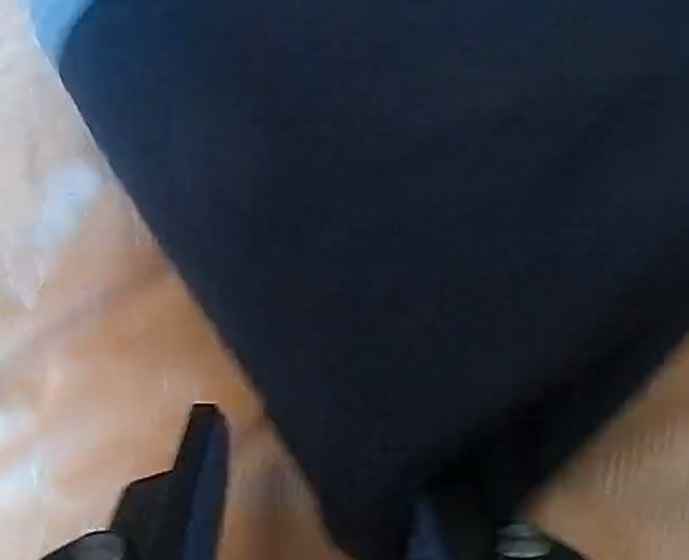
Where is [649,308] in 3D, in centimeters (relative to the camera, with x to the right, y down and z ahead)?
(5.6, 0.6, 11.3)

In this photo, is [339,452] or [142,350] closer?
[339,452]

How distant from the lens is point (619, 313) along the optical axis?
0.365 feet

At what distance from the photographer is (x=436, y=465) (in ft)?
0.325

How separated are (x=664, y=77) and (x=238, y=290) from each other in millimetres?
109

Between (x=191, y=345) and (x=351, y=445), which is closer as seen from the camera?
(x=351, y=445)

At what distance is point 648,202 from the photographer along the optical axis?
0.120m

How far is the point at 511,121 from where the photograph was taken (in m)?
0.133

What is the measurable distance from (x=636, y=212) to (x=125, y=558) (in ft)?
0.348

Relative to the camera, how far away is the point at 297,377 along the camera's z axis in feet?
0.382

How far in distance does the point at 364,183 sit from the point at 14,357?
0.098 meters

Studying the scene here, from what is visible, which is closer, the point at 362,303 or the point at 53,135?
the point at 362,303

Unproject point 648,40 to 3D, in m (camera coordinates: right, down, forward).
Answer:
(0.077, -0.059, 0.145)

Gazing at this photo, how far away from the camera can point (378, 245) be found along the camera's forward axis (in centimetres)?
12.4

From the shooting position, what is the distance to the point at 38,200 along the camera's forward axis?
19.2cm

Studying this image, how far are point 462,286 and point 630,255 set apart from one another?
33 millimetres

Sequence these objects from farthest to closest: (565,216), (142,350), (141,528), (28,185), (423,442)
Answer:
1. (28,185)
2. (142,350)
3. (565,216)
4. (423,442)
5. (141,528)

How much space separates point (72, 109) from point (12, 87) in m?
0.053

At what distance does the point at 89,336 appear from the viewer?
0.497ft

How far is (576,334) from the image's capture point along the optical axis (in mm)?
109

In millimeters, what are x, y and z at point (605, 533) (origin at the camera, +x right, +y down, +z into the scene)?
(46, 44, 102)

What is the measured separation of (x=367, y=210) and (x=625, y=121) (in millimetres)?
60

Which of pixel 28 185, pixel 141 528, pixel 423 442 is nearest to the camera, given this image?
pixel 141 528
